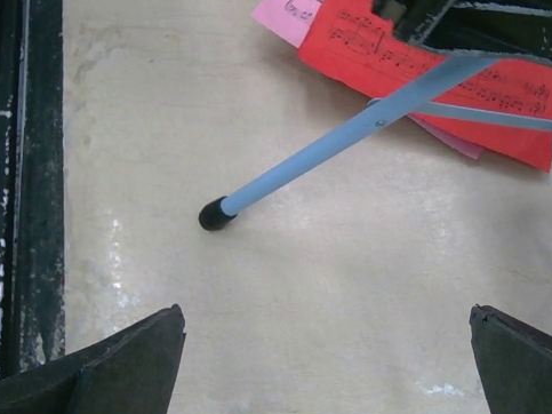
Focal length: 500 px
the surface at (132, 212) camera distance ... 0.375 meters
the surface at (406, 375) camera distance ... 0.311 meters
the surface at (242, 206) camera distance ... 0.332 meters
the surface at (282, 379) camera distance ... 0.318 meters
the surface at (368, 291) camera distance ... 0.334 meters
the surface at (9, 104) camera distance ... 0.420 meters
